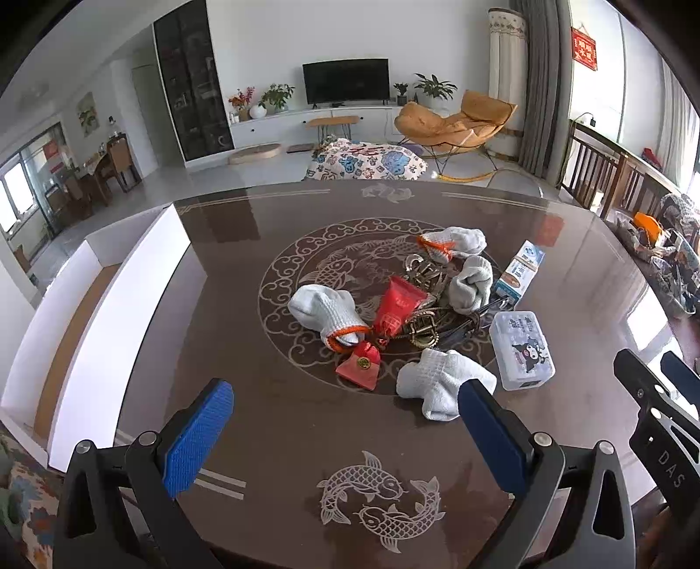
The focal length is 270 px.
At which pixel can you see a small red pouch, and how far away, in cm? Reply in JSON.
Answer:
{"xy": [361, 366], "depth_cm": 26.2}

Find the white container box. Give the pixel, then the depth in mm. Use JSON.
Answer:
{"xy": [118, 315], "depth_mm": 273}

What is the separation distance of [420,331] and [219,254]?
367 millimetres

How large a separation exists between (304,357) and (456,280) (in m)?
0.192

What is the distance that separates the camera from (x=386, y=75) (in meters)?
1.938

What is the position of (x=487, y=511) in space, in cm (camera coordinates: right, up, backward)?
(13.1, -18.9, -16.5)

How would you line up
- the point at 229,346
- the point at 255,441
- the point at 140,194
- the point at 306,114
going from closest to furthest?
the point at 255,441 → the point at 229,346 → the point at 306,114 → the point at 140,194

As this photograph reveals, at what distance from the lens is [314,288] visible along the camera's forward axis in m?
0.301

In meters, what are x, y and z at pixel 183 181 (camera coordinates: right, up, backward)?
(-1.850, 1.416, -2.495)

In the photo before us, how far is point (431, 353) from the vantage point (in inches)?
9.38

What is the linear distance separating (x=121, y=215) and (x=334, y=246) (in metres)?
3.328

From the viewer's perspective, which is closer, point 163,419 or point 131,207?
point 163,419

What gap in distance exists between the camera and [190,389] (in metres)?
0.273

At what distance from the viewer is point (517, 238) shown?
41.5 cm

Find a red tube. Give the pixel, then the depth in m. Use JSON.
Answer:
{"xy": [396, 307], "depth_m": 0.267}

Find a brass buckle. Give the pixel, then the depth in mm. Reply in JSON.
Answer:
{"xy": [422, 328], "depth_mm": 264}

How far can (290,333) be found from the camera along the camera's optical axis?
0.319m

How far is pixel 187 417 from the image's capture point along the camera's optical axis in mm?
77

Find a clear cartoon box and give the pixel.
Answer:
[521, 350]

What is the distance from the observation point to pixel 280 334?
1.047 feet

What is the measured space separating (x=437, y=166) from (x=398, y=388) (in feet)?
5.538

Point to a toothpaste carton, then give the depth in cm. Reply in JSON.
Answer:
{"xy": [521, 272], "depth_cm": 32.5}

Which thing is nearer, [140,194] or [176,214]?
[176,214]
